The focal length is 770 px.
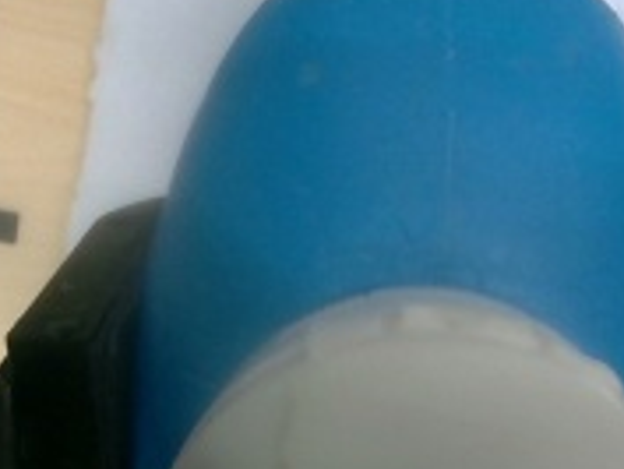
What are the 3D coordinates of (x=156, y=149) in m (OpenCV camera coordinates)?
(-0.100, -0.055, 0.492)

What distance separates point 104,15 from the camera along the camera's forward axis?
1.599 ft

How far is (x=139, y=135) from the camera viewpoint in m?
0.492

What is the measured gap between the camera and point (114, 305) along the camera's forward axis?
78 millimetres

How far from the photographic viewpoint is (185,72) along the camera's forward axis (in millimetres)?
485

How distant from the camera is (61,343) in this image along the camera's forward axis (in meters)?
0.072

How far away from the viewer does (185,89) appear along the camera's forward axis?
1.595 feet

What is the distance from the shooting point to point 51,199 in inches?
20.19

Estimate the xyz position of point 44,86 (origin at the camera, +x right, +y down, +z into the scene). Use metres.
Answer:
(-0.178, -0.099, 0.504)

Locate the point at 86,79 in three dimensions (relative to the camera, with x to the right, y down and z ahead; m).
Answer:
(-0.149, -0.103, 0.500)

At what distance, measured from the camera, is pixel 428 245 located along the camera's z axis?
0.069 meters

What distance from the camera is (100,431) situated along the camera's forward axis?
7.5 cm
